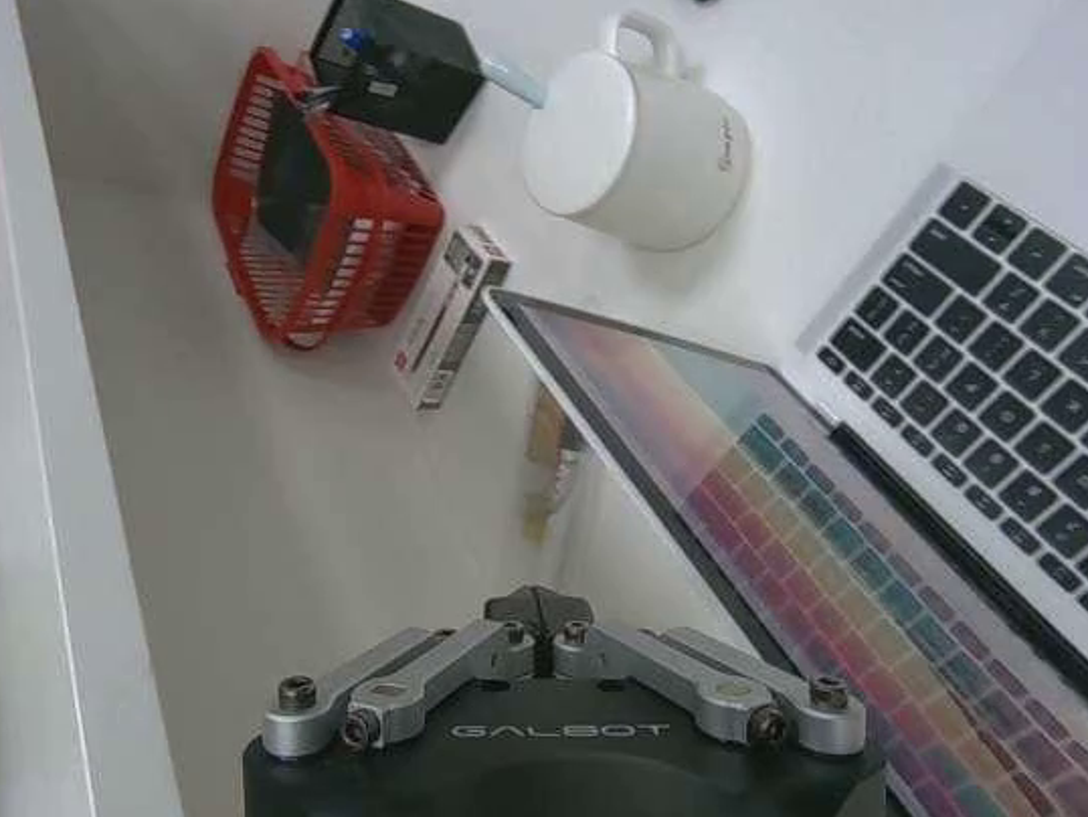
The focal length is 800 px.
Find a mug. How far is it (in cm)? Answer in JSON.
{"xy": [636, 144], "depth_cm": 38.8}
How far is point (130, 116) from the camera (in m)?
0.719
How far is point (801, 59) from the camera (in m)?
0.417
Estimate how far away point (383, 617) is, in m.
0.543
